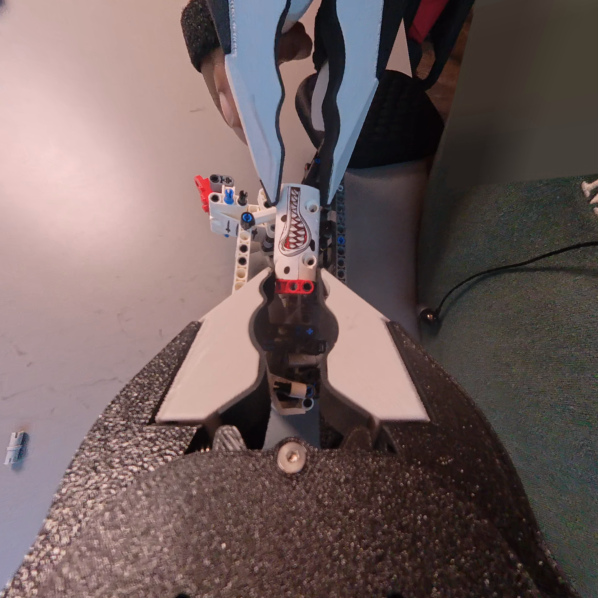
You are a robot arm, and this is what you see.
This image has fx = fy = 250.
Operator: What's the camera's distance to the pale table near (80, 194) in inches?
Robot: ~7.8in
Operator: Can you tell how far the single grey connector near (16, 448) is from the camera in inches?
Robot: ~5.7in
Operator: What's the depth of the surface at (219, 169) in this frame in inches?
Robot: ~9.3in
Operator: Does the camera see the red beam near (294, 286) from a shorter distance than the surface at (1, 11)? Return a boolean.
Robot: true
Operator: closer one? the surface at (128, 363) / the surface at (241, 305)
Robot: the surface at (241, 305)
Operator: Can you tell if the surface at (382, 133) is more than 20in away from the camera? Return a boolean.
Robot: false
